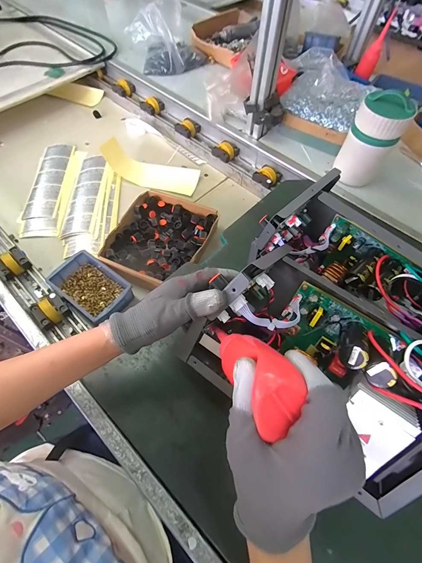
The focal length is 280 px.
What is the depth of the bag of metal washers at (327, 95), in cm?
65.4
